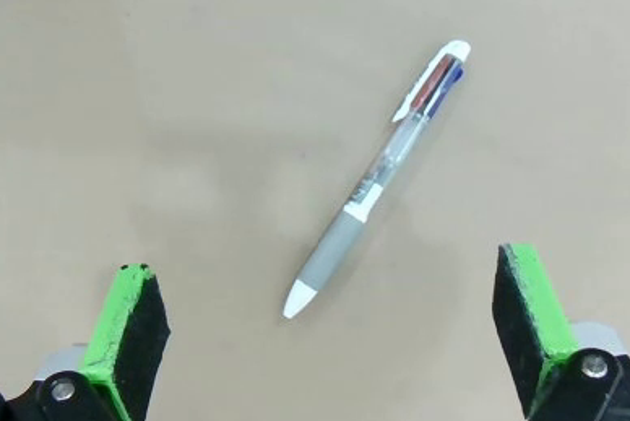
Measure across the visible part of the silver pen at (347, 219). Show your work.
Physical span ≈ 14.1 cm
Edge pixels: (286, 317), (461, 42)
Span in pixels = √((461 − 286)² + (317 − 42)²) = 326 px
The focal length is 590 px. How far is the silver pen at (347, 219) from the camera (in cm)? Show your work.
Distance from the camera = focal length × physical span / span in pixels = 590 × 14.1 / 326 = 25.5 cm
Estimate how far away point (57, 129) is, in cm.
23.5
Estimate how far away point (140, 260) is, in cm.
23.5
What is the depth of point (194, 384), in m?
0.233
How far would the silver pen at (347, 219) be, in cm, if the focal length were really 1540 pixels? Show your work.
Distance from the camera = focal length × physical span / span in pixels = 1540 × 14.1 / 326 = 66.6 cm
